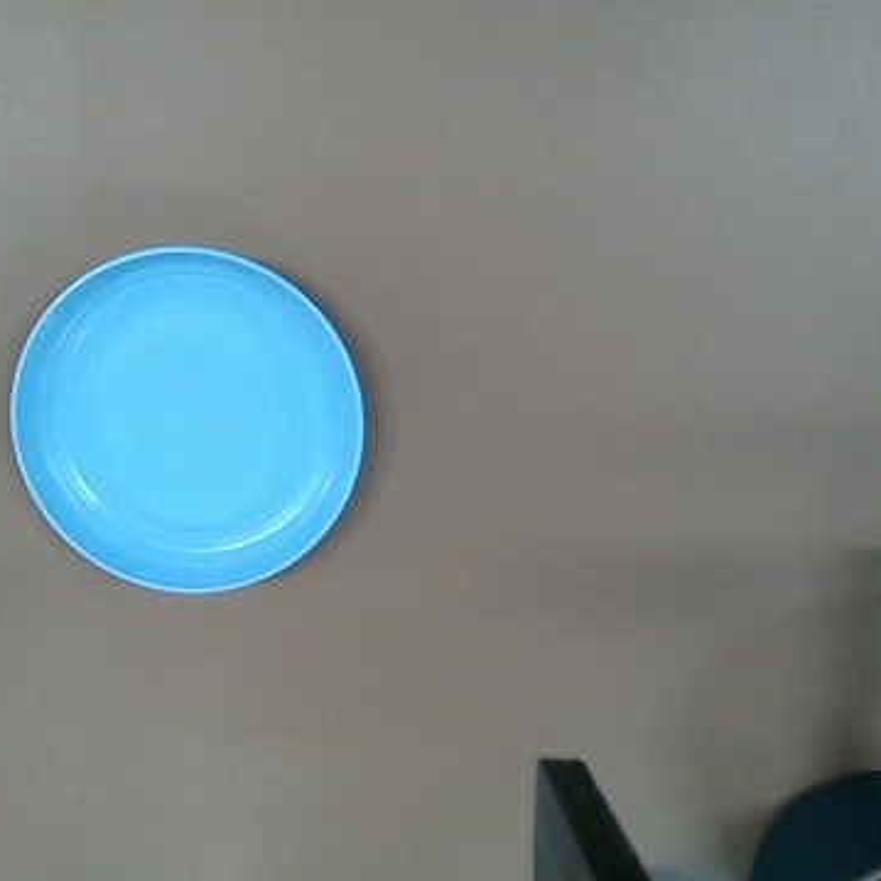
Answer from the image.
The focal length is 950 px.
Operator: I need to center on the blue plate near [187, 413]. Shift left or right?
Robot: left
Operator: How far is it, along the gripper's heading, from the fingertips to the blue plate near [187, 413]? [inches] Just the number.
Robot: 15.5
